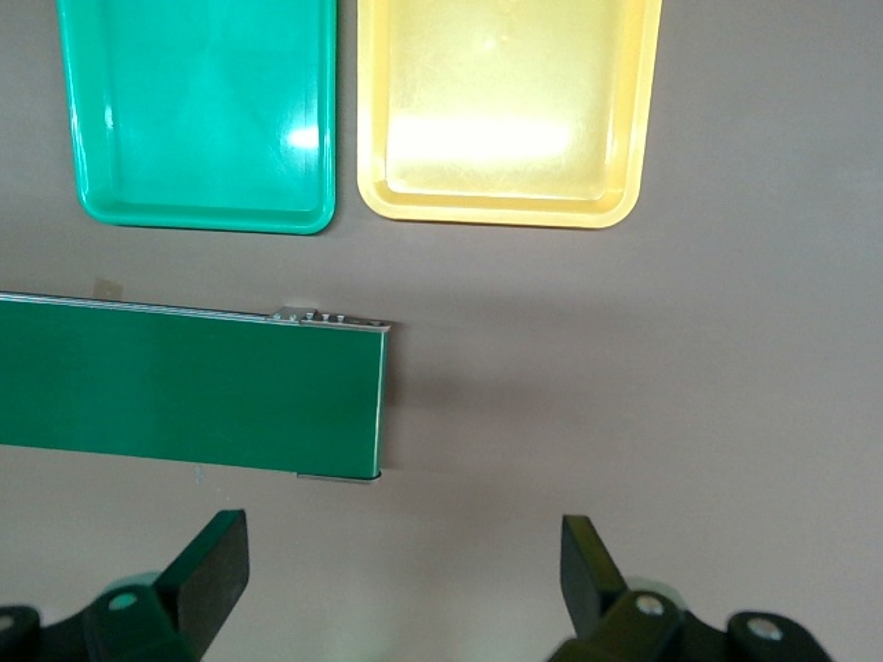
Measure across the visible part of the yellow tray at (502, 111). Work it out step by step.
Real size ≈ 26.5 cm
Edges: (358, 114), (647, 114)
Size in pixels = 647 − 358 = 289 px
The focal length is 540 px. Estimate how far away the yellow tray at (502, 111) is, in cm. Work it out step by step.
Depth = focal length × real size / size in pixels = 540 × 26.5 / 289 = 49.5 cm
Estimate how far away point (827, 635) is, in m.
0.621
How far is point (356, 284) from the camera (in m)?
0.550
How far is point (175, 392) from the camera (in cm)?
50.9
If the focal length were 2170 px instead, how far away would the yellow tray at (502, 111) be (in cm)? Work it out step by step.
Depth = focal length × real size / size in pixels = 2170 × 26.5 / 289 = 199.0 cm
